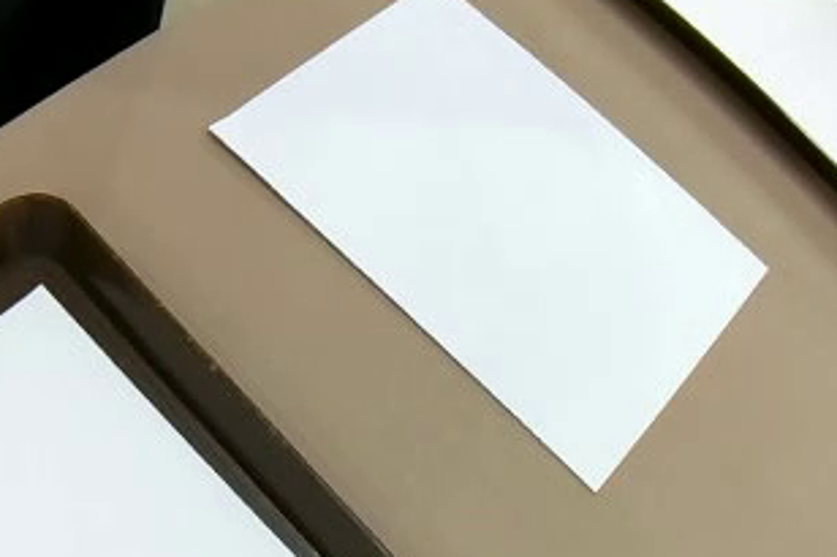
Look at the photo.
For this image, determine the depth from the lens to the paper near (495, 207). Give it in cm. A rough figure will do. 56
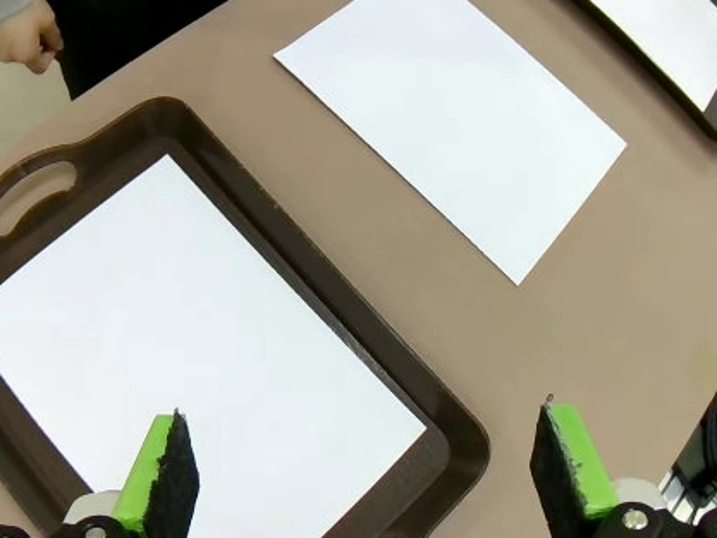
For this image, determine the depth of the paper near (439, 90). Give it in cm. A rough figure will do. 57
